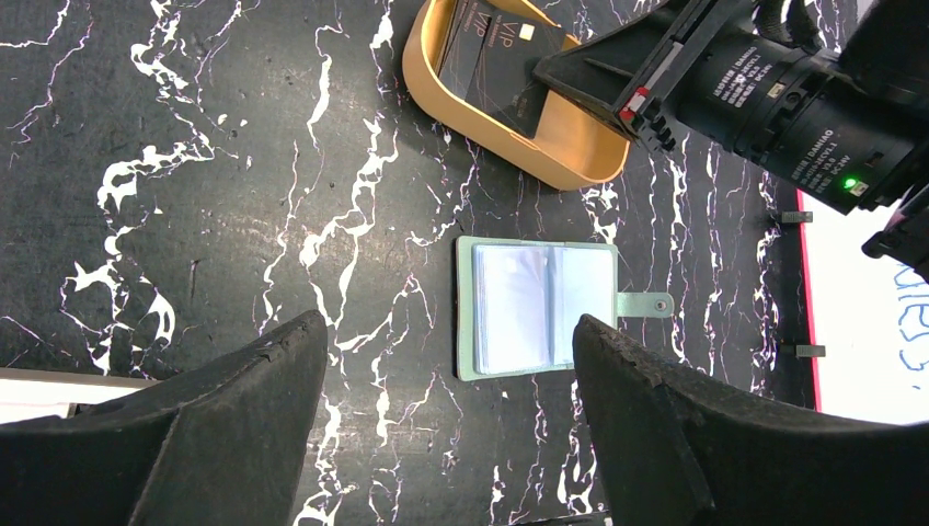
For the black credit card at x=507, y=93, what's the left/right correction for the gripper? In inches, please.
1.5 inches to the right
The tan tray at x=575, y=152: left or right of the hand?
right
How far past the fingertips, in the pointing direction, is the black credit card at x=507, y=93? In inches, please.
8.9 inches
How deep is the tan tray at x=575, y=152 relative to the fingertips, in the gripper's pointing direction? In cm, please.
25.3 centimetres
